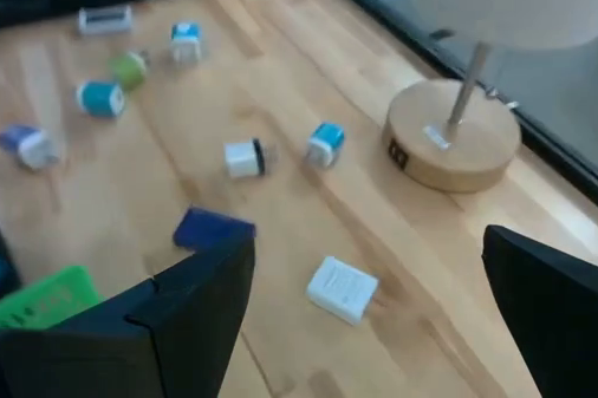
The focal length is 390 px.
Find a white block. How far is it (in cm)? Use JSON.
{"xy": [343, 291], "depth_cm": 29.5}
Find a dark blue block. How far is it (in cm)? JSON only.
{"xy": [213, 228], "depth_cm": 32.6}
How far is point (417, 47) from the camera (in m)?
0.530
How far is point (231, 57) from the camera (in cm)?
49.8
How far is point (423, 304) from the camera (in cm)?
31.8
